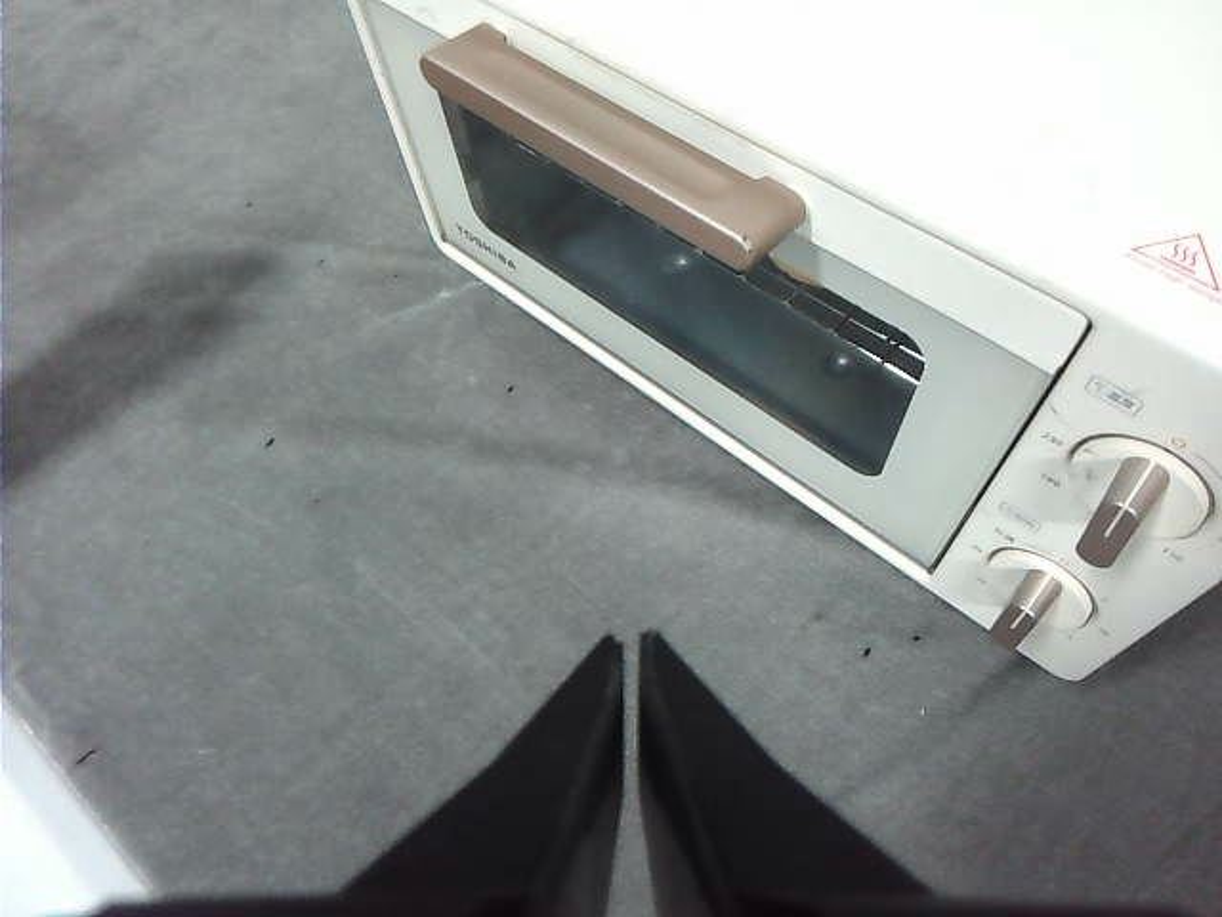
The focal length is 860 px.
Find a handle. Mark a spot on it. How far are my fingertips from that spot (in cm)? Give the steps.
Where the fingertips would meet: at (633, 662), depth ~ 12.3 cm
Handle: at (732, 214), depth ~ 23.9 cm
Forward = object depth - fingertip depth = 23.9 - 12.3 = 11.6 cm
Right of the fingertips ~ 2.8 cm
Down from the fingertips ~ -9.6 cm
Total distance = sqrt(forward**2 + right**2 + down**2) = sqrt(11.6**2 + 2.8**2 + (-9.6)**2) = 15.3 cm
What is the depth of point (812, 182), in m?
0.237
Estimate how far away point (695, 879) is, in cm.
7.9
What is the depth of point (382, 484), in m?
0.425
